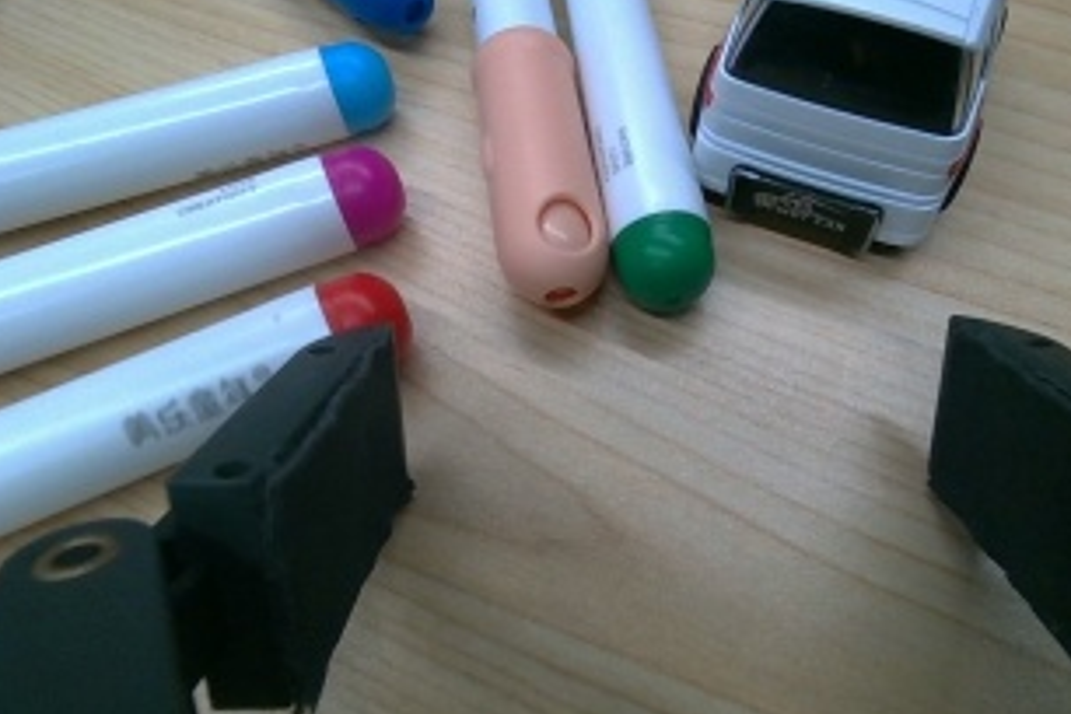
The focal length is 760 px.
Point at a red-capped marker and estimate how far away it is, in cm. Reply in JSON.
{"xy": [127, 418], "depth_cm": 10.1}
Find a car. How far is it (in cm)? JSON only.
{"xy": [859, 40], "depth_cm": 10.5}
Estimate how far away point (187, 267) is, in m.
0.109
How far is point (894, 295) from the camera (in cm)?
12.1
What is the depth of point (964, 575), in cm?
10.0
